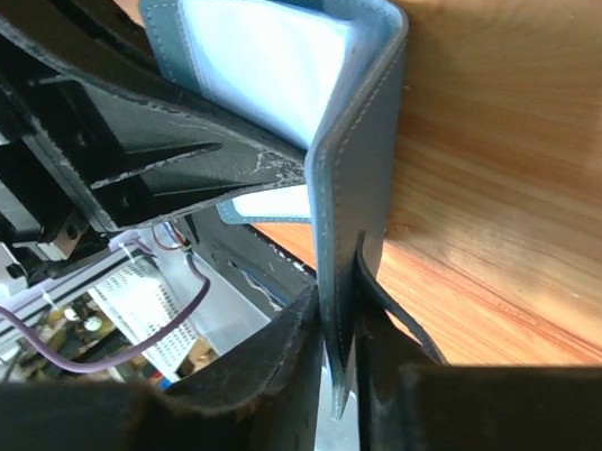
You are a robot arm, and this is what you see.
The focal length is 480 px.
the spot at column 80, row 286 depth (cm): 87.2
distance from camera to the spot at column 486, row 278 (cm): 16.2
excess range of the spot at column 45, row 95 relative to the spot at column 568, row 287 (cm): 3.1
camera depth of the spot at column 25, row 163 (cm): 17.5
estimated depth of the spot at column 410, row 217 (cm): 18.0
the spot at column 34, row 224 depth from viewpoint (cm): 17.9
